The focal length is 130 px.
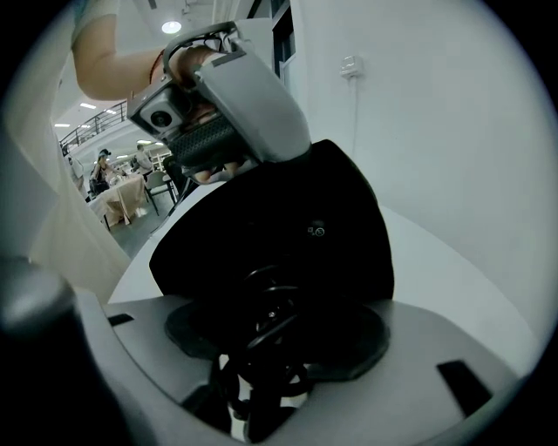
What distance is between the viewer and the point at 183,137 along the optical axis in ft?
0.291

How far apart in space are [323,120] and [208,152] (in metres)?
0.672

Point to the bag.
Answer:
[288,226]

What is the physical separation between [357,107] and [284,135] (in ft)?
1.907

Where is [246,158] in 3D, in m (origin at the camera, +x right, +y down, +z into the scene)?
(-0.022, -0.044, 0.086)

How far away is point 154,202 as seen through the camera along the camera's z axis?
6.870 ft

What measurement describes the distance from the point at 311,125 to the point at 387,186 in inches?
19.46

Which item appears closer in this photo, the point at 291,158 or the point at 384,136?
the point at 291,158

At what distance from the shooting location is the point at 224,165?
9.1cm

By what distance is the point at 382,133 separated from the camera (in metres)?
0.318

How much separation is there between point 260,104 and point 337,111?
63.6 centimetres

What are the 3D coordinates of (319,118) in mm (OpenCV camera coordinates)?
(209, -503, 537)

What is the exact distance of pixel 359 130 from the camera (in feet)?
1.284

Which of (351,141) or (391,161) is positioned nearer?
(391,161)

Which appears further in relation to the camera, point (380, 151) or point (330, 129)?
point (330, 129)

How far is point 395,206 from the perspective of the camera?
344mm

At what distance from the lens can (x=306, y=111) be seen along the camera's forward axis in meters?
0.588

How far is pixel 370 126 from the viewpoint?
34.8 cm
